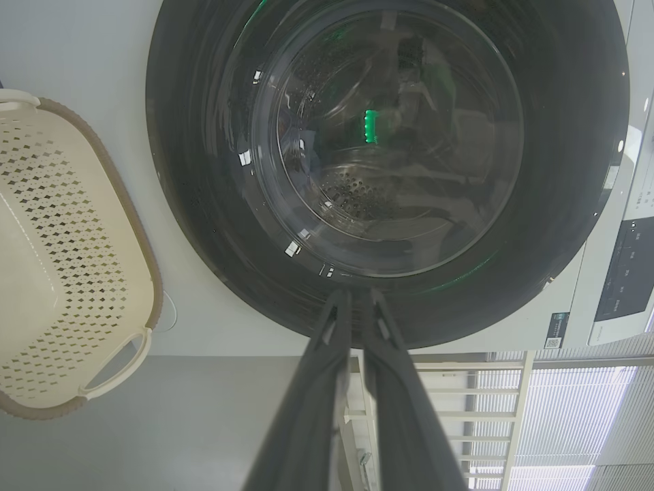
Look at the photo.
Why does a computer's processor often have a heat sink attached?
It draws heat away from the processor so that it doesn't overheat.
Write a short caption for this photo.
Gripper facing a washing machine's round door
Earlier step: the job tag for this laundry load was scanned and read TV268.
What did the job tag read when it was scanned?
TV268
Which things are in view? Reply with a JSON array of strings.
["washing machine", "round dark door", "beige basket with holes", "gripper fingers", "dark control panel", "white rack", "window blinds"]
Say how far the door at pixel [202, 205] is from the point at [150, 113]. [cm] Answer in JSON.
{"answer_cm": 12.0}
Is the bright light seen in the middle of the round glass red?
No, it's green.
